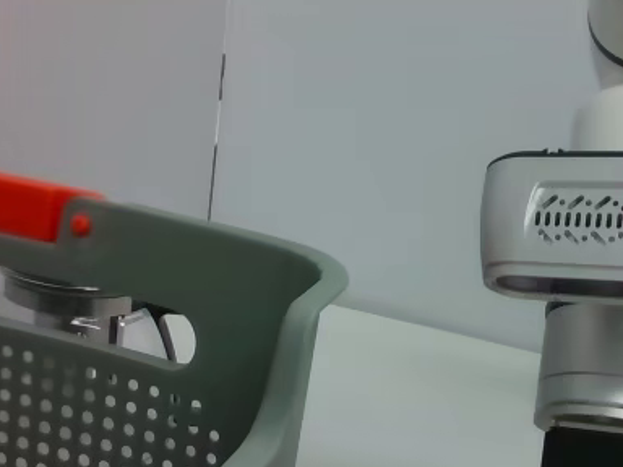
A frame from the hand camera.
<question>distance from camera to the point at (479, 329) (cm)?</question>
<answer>Approximately 88.6 centimetres.</answer>
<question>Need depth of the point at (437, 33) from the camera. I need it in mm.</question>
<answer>Approximately 850 millimetres.</answer>
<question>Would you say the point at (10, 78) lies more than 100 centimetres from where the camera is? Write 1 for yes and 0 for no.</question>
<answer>0</answer>
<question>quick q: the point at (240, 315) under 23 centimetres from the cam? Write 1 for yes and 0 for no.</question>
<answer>0</answer>
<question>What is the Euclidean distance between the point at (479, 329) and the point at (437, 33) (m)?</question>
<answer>Approximately 0.263 metres.</answer>
